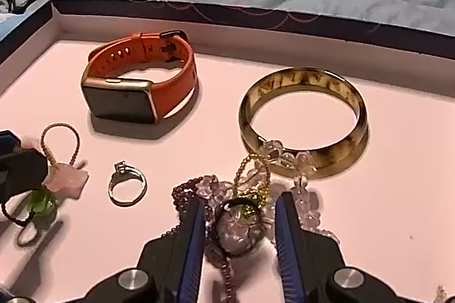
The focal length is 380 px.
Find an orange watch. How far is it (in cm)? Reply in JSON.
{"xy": [119, 100], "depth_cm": 19.0}
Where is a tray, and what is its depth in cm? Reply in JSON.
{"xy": [417, 212], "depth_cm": 14.4}
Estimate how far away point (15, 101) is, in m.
0.228
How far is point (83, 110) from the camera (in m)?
0.212
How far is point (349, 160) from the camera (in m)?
0.165
